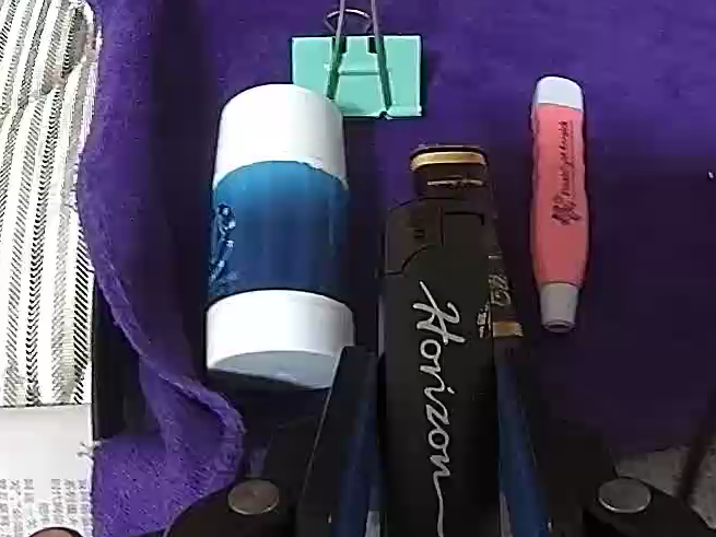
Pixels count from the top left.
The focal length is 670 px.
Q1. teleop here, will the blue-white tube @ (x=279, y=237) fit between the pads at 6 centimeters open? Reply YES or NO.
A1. YES.

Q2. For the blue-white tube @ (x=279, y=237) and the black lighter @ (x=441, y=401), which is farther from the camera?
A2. That would be the blue-white tube.

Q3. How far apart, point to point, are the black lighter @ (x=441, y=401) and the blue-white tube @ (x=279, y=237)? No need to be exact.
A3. Roughly 0.06 meters.

